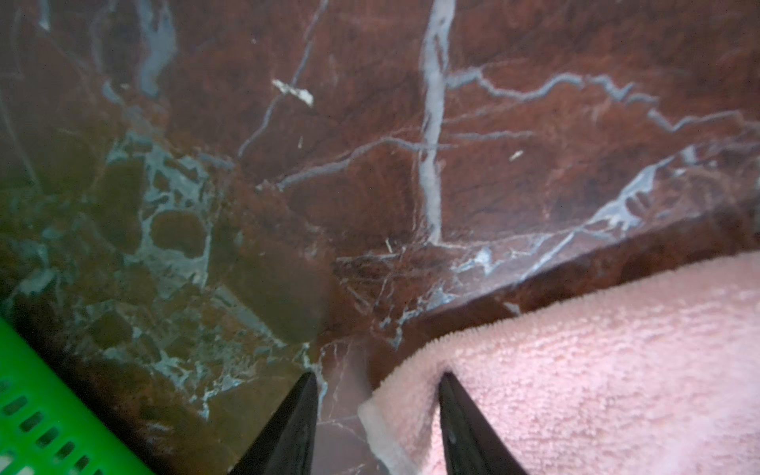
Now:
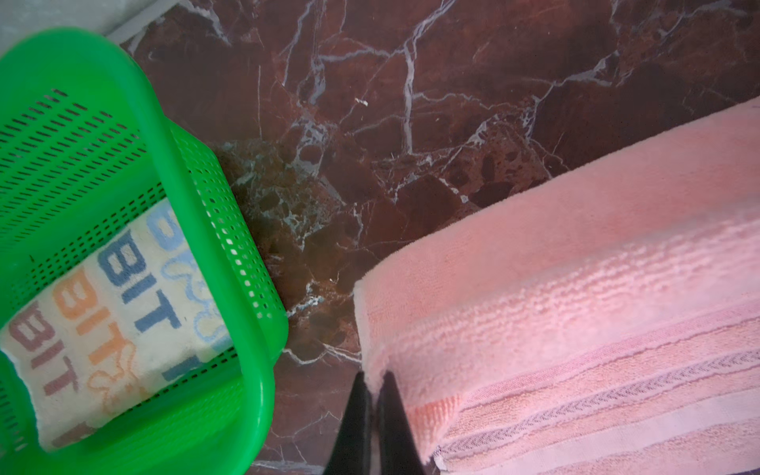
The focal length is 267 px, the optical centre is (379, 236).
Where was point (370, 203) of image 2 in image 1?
[339, 345]
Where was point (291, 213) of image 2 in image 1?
[166, 355]
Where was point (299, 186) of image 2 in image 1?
[170, 304]
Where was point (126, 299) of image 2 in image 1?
out of view
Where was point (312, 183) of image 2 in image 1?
[199, 299]
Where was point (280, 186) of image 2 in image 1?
[126, 301]
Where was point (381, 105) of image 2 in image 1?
[353, 107]
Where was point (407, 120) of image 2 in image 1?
[430, 154]
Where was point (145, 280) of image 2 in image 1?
out of view
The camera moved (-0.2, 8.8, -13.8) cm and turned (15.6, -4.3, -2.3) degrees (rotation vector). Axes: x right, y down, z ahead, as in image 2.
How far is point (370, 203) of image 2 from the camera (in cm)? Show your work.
In image 1: (339, 345)
Lens distortion: small
With the camera's turn undone = (339, 345) rotated by (-15.6, 4.3, 2.3) degrees = (348, 440)
Parallax in y = 440 − 203 = 237 px
Pixels from centre = 440 − 236 = 204 px
Depth = (focal length × move down − pixels from centre × move ahead) ÷ parallax = (267 × 8.8 − 204 × (-13.8)) ÷ 237 = (2349.6 − (-2815.2)) ÷ 237 = 5164.8 ÷ 237 = 21.8 cm
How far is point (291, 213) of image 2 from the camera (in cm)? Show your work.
In image 1: (166, 355)
Lens distortion: small
With the camera's turn undone = (166, 355) rotated by (-15.6, 4.3, 2.3) degrees = (158, 435)
Parallax in y = 435 − 213 = 222 px
Pixels from centre = 435 − 236 = 199 px
Depth = (focal length × move down − pixels from centre × move ahead) ÷ parallax = (267 × 8.8 − 199 × (-13.8)) ÷ 222 = (2349.6 − (-2746.2)) ÷ 222 = 5095.8 ÷ 222 = 23.0 cm
